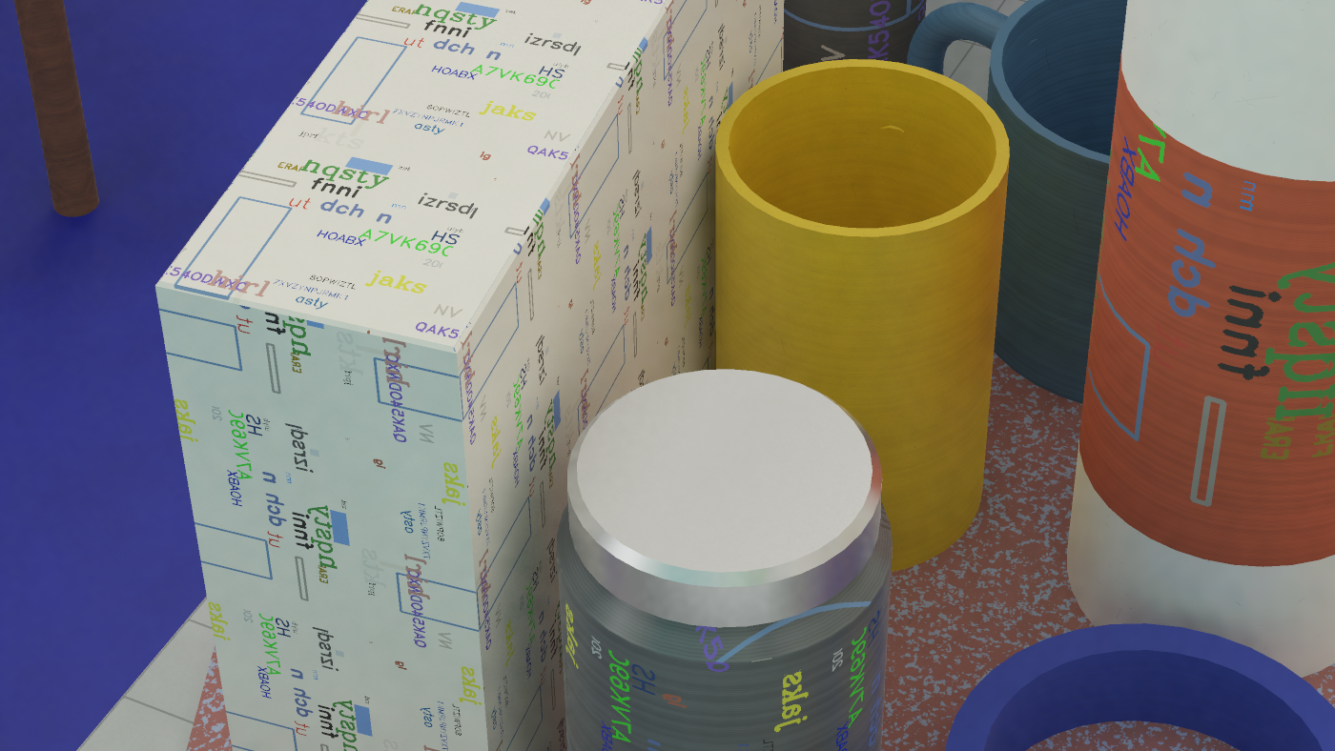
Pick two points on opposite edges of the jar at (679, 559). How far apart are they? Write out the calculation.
Physical size ≈ 6.6 cm
Opposite edges: (558, 559), (891, 559)
Apparent size = 891 - 558 = 333 px
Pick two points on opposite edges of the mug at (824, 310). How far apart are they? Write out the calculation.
Physical size ≈ 6.5 cm
Opposite edges: (716, 302), (994, 324)
Apparent size = sqrt((994 - 716)^2 + (324 - 302)^2) = 279 px
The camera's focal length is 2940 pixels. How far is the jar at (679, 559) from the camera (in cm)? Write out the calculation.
Distance from the camera = focal length * physical size / apparent size = 2940 * 6.6 / 333 = 58.3 cm
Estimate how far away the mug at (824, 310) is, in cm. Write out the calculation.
Distance from the camera = focal length * physical size / apparent size = 2940 * 6.5 / 279 = 68.5 cm
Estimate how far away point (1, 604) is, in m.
1.562
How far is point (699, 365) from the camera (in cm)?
71.3
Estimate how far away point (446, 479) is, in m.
0.563
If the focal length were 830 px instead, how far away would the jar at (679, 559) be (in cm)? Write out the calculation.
Distance from the camera = focal length * physical size / apparent size = 830 * 6.6 / 333 = 16.5 cm
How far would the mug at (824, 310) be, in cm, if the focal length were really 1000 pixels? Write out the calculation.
Distance from the camera = focal length * physical size / apparent size = 1000 * 6.5 / 279 = 23.3 cm
